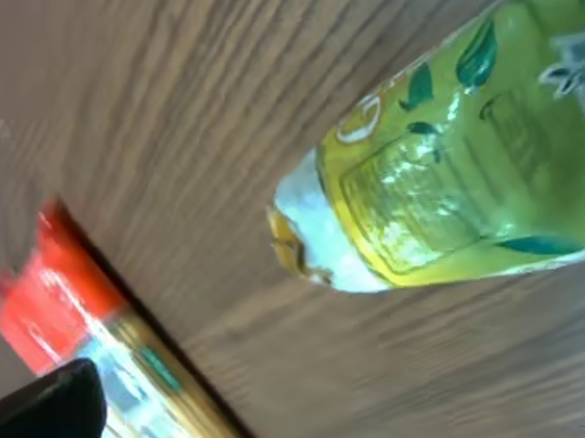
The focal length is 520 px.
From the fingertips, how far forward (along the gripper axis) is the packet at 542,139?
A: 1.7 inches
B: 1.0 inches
A: 1.7 inches
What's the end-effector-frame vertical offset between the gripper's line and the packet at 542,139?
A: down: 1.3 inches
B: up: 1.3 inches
B: up: 1.3 inches
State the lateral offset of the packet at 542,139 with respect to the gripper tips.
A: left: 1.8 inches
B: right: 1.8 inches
B: right: 1.8 inches
